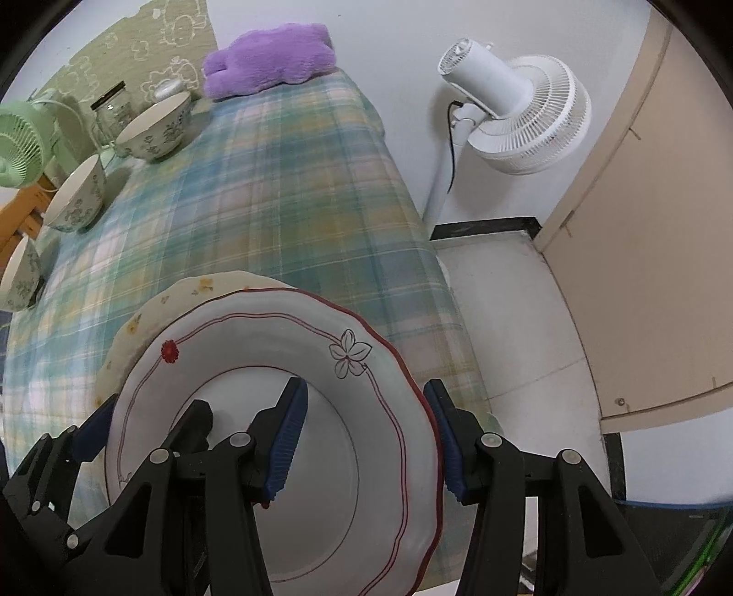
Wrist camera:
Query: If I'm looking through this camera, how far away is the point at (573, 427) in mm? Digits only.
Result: 793
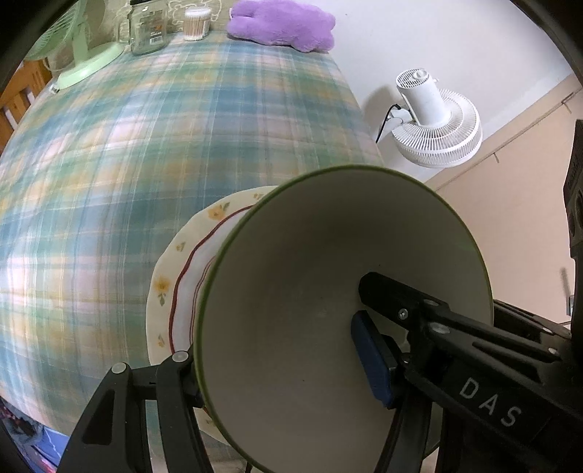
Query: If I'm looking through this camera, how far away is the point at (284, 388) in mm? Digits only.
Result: 95
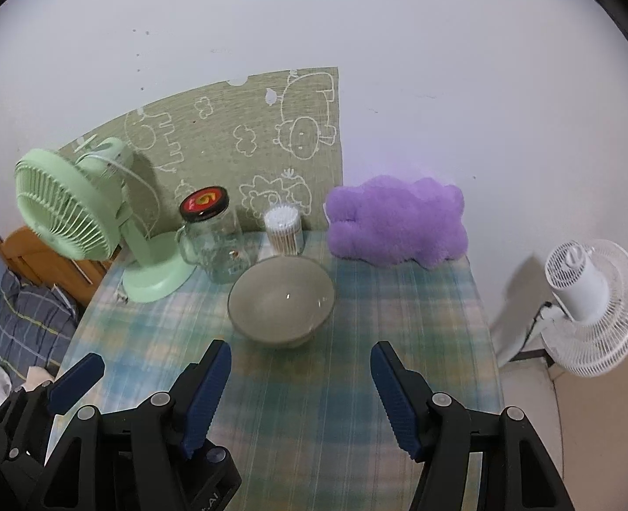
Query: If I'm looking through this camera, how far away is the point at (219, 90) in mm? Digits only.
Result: 328
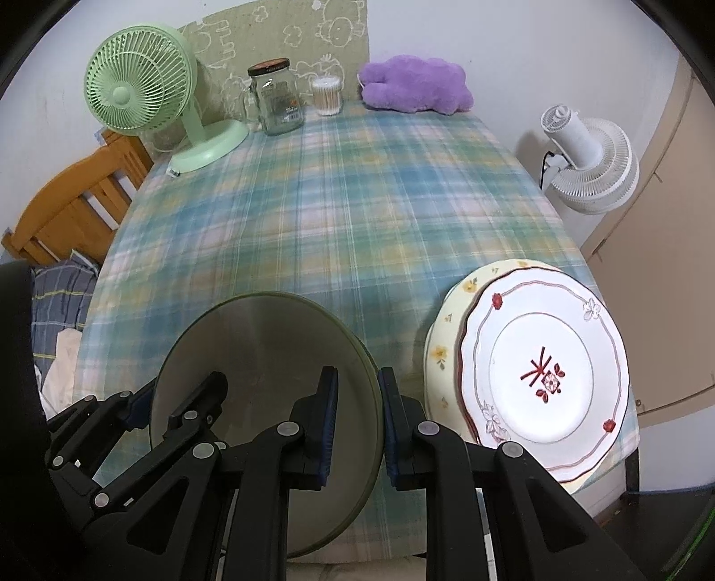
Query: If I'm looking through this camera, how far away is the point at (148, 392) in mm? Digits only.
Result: 115
